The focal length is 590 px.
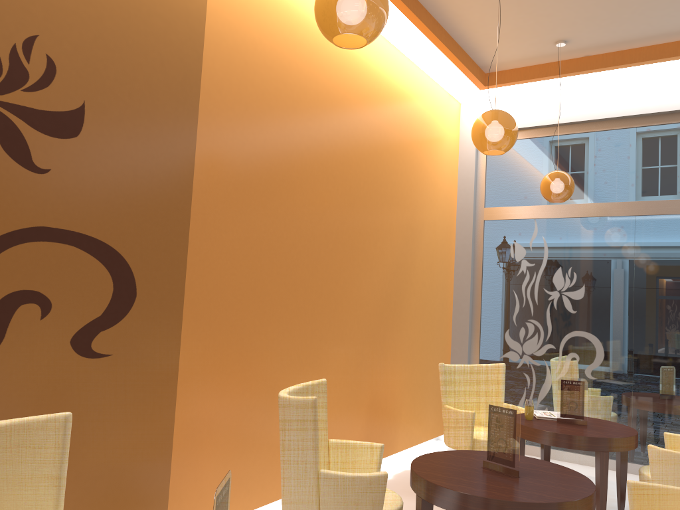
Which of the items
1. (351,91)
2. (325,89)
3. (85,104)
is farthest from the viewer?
(351,91)

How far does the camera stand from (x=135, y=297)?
10.00ft

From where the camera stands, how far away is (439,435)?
6.39 metres

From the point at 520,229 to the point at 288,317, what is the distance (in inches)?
133

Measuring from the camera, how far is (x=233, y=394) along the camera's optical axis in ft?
12.0

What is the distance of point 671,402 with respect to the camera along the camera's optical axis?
18.1 ft

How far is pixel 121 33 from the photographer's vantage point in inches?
117

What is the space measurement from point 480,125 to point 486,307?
322 centimetres

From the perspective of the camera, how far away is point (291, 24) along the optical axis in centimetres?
416

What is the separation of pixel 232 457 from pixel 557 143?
472 centimetres

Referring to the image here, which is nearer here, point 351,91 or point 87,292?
point 87,292

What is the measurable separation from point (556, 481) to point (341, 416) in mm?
2184

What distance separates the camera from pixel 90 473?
2.83m

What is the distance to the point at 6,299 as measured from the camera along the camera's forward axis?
8.18ft

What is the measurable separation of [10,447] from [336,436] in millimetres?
2948

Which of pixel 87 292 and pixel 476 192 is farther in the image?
pixel 476 192

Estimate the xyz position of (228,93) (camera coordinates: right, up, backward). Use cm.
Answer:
(-69, 99, -362)

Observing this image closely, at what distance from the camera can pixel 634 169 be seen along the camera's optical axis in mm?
5896

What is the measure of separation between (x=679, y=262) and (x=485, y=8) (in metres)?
3.01

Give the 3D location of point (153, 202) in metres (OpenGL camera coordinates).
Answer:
(-0.99, 0.28, -3.14)

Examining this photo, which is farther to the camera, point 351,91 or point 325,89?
point 351,91

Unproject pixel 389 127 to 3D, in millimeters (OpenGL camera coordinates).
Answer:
(453, 1170, -5391)

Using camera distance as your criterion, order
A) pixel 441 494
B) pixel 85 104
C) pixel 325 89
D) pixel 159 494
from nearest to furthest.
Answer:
pixel 441 494, pixel 85 104, pixel 159 494, pixel 325 89
